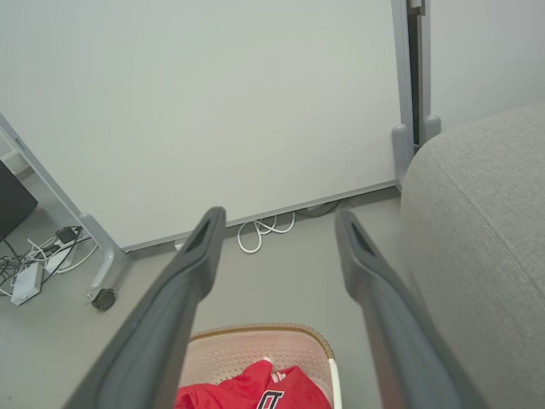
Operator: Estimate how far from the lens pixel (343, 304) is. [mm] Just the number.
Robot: 613
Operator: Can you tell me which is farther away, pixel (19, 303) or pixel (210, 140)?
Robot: pixel (19, 303)
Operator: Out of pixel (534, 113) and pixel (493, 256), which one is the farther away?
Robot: pixel (534, 113)
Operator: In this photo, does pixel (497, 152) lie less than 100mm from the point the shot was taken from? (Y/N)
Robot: N
